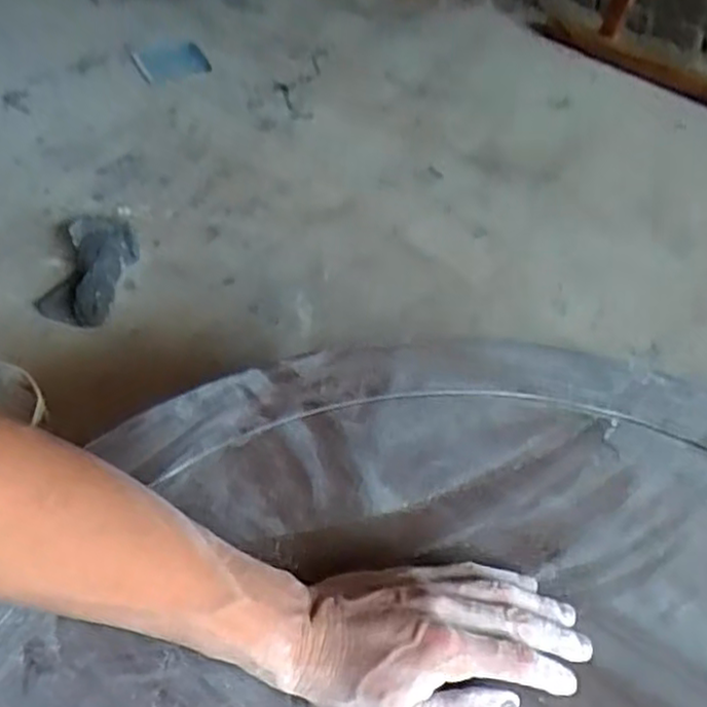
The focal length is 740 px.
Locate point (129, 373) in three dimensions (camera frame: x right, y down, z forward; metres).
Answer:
(-0.268, 0.024, 0.892)

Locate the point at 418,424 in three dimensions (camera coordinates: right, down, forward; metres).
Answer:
(0.048, 0.053, 0.548)

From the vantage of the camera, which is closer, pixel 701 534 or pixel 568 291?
pixel 701 534

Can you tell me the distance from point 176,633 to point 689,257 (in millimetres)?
957

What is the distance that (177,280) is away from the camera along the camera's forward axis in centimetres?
100.6

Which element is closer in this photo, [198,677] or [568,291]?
[198,677]

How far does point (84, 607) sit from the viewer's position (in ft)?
1.061

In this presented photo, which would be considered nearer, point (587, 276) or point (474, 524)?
point (474, 524)

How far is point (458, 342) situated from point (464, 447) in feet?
0.339

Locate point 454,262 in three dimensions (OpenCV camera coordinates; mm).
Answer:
(147, -132, 1085)

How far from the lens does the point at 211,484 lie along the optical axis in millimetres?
512

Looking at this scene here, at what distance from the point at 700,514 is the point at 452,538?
0.171 m

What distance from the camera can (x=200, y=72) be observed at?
136.5 cm

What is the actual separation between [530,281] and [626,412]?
1.787ft

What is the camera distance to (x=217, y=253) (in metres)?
1.044

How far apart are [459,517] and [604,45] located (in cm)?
132.9

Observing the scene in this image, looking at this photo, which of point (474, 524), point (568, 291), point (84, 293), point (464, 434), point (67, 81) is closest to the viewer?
point (474, 524)

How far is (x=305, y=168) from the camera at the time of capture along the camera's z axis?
1225 mm

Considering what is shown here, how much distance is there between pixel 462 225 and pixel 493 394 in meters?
0.575

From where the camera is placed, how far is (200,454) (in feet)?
1.742

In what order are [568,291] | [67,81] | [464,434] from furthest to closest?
1. [67,81]
2. [568,291]
3. [464,434]

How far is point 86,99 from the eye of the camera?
1.355 m

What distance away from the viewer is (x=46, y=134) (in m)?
1.231
